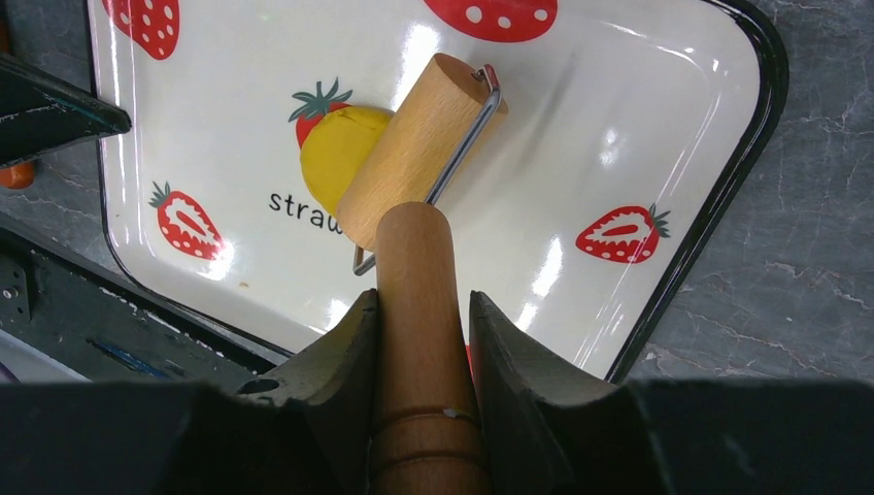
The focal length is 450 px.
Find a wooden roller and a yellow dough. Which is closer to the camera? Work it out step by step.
Wooden roller: pixel (438, 110), depth ≈ 17.7 cm
Yellow dough: pixel (344, 136), depth ≈ 24.1 cm
Compare the depths: 17.7 < 24.1
Closer: wooden roller
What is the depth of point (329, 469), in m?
0.070
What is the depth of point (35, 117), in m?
0.248
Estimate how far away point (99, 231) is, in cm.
34.4
